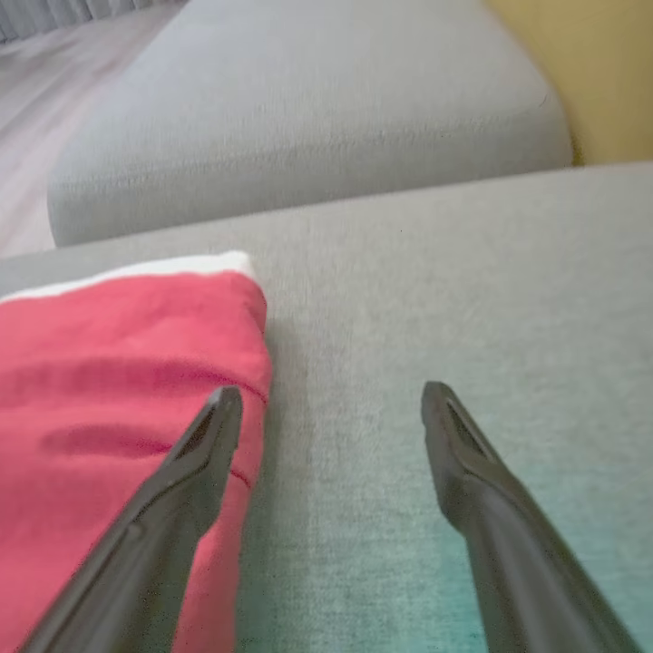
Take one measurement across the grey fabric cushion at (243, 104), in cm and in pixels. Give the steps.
Real size ≈ 48.4 cm
Edges: (81, 130), (528, 59)
Size in pixels = √((528 − 81)² + (130 − 59)²) = 453 px
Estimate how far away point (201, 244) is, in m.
0.258
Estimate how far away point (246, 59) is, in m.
0.503
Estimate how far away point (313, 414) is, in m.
0.161
